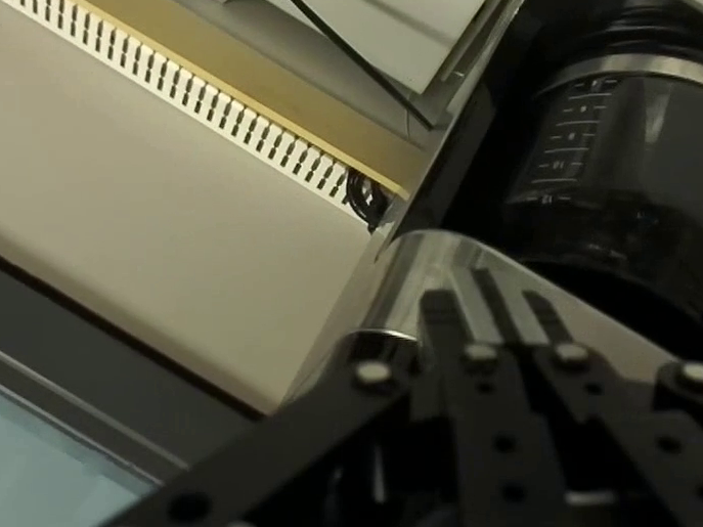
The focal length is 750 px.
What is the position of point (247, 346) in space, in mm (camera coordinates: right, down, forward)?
(-79, 63, 572)

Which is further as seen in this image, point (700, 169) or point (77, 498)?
point (77, 498)

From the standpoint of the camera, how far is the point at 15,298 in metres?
0.548

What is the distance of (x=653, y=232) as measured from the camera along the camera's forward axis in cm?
31.9

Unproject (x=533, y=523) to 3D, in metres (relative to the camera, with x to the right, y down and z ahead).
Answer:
(0.020, 0.029, 0.084)

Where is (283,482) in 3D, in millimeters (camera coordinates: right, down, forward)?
(-9, 28, 97)

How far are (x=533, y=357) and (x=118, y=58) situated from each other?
57.5 cm

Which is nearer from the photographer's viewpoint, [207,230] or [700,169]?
[700,169]

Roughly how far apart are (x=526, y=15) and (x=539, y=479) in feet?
1.099

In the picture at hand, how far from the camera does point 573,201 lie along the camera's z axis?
32.9 cm

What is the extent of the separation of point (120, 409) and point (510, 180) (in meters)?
0.335

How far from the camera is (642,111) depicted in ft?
1.124

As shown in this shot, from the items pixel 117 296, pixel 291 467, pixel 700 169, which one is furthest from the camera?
pixel 117 296

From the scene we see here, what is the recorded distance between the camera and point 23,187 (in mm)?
582

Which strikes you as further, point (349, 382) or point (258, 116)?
point (258, 116)

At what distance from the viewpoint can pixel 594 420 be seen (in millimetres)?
109

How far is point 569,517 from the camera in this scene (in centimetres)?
8.6

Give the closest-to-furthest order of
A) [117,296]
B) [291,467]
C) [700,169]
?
[291,467]
[700,169]
[117,296]

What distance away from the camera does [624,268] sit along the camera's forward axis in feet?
1.039

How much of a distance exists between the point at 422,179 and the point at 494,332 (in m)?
0.205

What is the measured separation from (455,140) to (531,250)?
0.063m

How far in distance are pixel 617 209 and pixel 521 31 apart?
0.119 metres

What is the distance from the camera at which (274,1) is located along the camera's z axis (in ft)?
2.252
